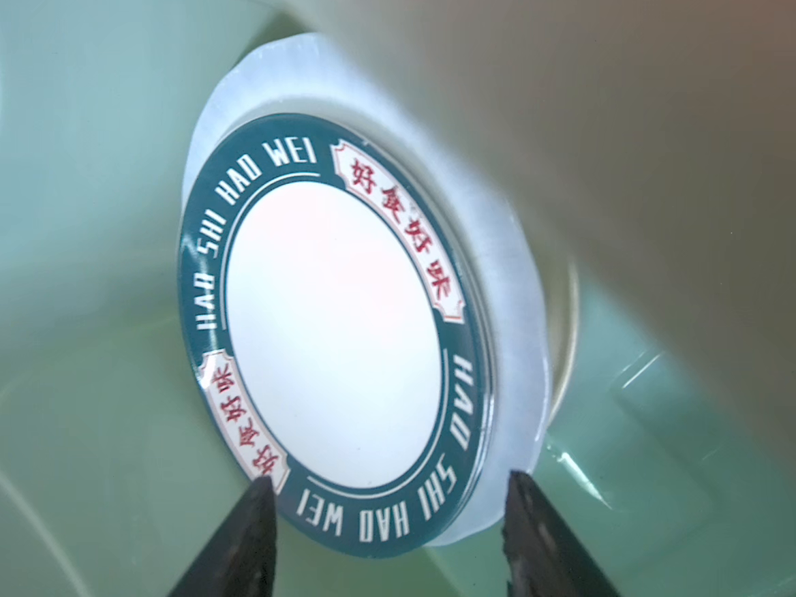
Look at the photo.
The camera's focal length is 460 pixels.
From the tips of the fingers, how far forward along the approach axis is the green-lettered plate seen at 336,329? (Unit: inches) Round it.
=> 4 in.
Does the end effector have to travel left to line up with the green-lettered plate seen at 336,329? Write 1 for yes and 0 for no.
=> 1
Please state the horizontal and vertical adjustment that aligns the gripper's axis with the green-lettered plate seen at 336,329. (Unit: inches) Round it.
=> Left by 1 in and down by 1 in.
